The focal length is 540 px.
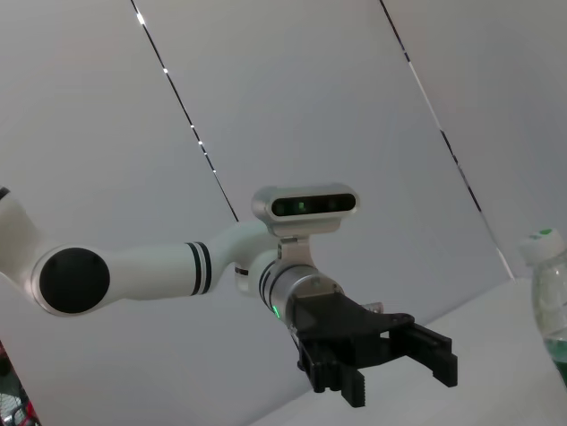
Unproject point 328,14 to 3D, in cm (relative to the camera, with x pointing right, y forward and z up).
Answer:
(8.1, 98.6, 35.8)

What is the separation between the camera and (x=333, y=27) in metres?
0.986

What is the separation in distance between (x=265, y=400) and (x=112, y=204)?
1.368ft

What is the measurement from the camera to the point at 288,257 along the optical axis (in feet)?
1.709

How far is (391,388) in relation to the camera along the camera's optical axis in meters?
0.751

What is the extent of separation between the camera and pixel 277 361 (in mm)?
931

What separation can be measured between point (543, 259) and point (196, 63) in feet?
2.288

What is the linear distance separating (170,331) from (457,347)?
0.454 meters

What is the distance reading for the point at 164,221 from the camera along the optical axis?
91.5 cm

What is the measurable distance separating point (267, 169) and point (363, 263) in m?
0.237

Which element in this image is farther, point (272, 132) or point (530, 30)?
point (272, 132)

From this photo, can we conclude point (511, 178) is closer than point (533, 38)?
No

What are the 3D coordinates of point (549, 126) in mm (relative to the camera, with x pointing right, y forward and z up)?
(371, 760, 121)

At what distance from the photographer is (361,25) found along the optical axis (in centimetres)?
99.2

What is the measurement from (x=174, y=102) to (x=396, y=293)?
1.672 ft

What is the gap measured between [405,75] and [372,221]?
276mm

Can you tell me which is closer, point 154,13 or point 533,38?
point 533,38

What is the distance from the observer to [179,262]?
0.541 m

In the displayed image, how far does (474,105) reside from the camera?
89.1 centimetres

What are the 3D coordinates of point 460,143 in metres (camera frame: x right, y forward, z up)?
(0.314, 0.961, 0.122)

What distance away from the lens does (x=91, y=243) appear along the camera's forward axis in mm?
893
